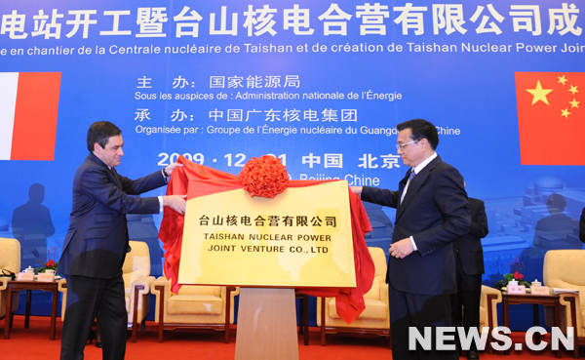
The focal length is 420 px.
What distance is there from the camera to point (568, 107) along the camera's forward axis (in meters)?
4.91

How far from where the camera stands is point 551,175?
4867 mm

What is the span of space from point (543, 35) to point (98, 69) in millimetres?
5385

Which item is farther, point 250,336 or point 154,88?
point 154,88

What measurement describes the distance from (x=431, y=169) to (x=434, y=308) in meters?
0.74

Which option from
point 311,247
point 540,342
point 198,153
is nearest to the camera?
point 311,247

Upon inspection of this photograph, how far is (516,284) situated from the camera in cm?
419

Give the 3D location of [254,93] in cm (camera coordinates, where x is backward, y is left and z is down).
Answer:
(-499, 44, -102)

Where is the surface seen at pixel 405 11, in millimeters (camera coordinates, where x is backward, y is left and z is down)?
(-5086, -1352, -2025)

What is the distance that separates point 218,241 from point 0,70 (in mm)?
4656

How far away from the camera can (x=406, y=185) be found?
254 cm

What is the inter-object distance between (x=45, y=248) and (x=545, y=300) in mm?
5437

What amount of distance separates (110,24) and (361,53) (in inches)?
122

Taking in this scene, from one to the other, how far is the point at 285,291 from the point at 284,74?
326 cm

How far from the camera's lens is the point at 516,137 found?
4914 millimetres

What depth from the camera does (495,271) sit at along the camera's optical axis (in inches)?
188

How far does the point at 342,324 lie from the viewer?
415 cm

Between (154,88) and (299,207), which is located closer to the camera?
(299,207)

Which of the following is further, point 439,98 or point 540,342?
point 439,98

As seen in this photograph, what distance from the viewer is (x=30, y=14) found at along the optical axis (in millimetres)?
5328

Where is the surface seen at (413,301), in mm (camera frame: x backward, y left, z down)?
(-2230, -639, 642)

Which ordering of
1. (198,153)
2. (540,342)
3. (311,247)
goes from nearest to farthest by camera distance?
(311,247) → (540,342) → (198,153)

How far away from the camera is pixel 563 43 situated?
507cm
